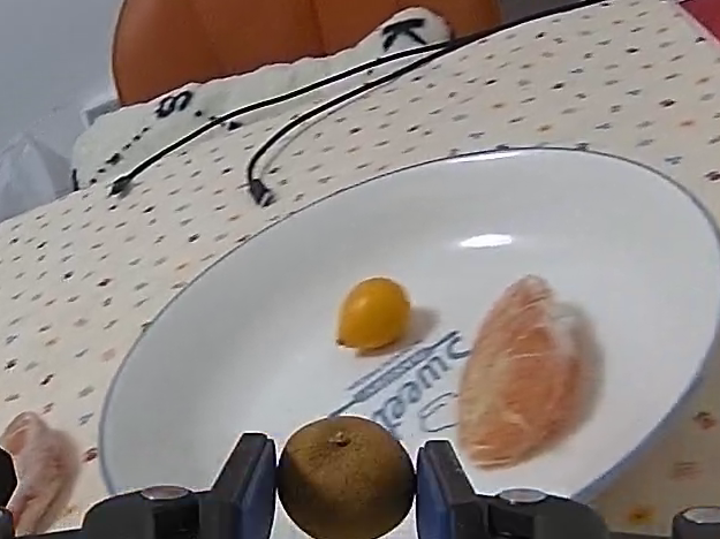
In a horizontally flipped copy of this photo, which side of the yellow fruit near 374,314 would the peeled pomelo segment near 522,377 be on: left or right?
Left

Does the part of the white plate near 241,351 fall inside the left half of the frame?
Yes

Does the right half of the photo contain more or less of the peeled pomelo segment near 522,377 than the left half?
More

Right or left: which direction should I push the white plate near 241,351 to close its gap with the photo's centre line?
Right

